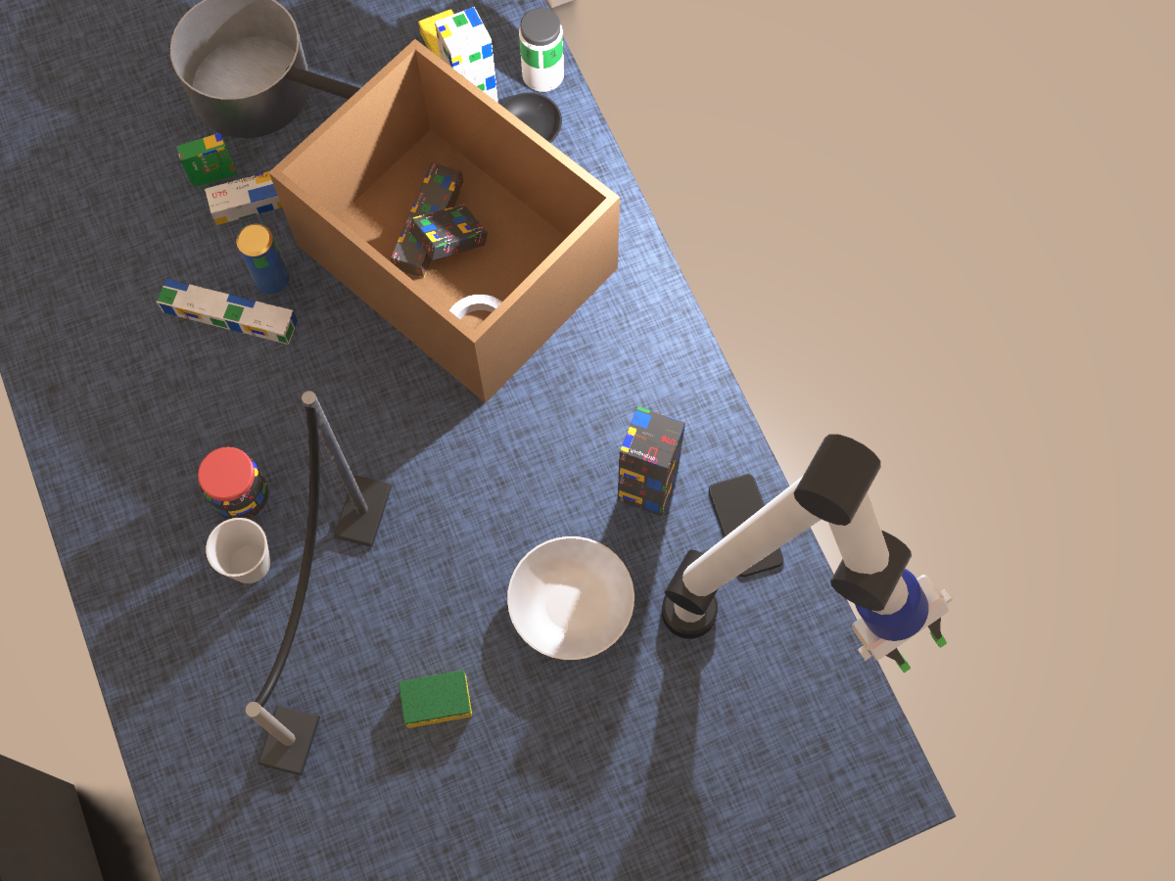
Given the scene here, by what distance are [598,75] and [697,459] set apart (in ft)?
5.261

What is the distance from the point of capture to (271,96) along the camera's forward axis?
232.6 cm

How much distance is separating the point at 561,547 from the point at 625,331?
1.197 feet

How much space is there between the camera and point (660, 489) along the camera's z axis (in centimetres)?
207.5

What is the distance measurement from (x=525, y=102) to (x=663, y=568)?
79.8 cm

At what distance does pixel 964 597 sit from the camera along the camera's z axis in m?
3.093

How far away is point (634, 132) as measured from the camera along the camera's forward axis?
3485mm

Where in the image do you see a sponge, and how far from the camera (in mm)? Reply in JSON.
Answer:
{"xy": [435, 699], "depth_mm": 2053}

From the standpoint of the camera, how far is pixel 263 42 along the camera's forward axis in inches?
97.09

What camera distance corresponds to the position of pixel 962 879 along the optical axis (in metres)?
2.898

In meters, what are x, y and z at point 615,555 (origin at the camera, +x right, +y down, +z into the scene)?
(0.039, 0.162, 2.113)

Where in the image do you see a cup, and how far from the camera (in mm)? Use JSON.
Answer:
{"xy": [239, 550], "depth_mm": 2163}

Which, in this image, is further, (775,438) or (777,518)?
(775,438)

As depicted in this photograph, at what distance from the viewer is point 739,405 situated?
7.352ft

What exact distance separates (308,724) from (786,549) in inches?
28.19

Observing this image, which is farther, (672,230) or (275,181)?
(672,230)

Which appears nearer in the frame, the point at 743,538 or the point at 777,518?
the point at 777,518

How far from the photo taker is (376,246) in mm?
2335

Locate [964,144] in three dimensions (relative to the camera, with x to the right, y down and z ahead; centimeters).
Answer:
(87.2, -68.4, 346.9)
